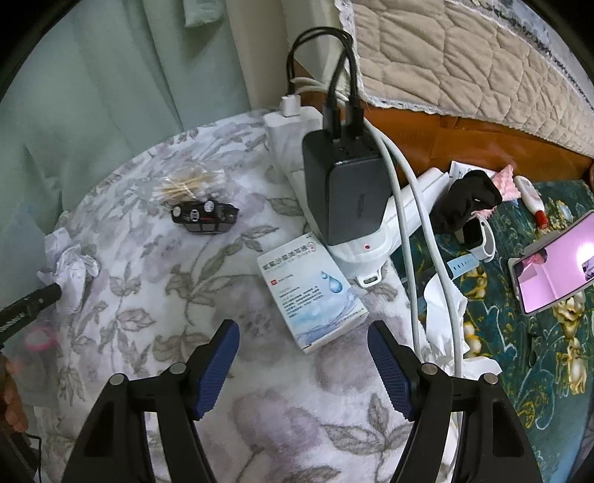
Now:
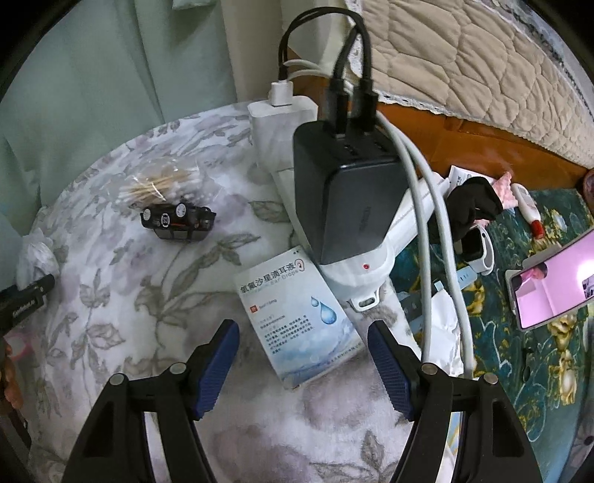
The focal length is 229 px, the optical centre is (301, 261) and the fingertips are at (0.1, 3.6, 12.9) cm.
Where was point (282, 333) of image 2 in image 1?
[298, 301]
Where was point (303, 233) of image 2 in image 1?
[315, 223]
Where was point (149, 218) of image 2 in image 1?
[179, 214]
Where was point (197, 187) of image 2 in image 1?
[222, 187]
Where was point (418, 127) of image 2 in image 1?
[416, 128]
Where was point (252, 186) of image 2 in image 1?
[269, 186]
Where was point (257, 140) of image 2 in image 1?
[273, 146]
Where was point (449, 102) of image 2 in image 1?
[441, 102]
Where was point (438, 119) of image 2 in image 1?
[433, 118]
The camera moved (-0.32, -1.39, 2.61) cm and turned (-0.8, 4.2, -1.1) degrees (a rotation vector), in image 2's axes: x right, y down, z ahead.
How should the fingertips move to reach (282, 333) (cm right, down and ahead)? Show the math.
Match in image 1: (298, 301)
Lens distortion: too large to triangulate
Estimated depth ~ 10.9 cm
Right of the camera ~ -0.9 cm
Down from the camera ~ 3.6 cm
From the fingertips = (right, down, depth) - fingertips = (-0.9, 3.6, 10.9) - (0.1, 3.6, 12.9) = (-1.0, 0.0, -2.0) cm
Between the fingers? yes
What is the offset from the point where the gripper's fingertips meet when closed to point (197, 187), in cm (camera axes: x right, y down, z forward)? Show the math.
Match in image 1: (222, 187)
Lens distortion: too large to triangulate
Estimated depth ~ 15.4 cm
Right of the camera ~ -7.9 cm
Down from the camera ~ -5.6 cm
From the fingertips = (right, down, depth) - fingertips = (-7.9, -5.6, 15.4) - (0.1, 3.6, 12.9) = (-8.0, -9.2, 2.5) cm
Between the fingers? no
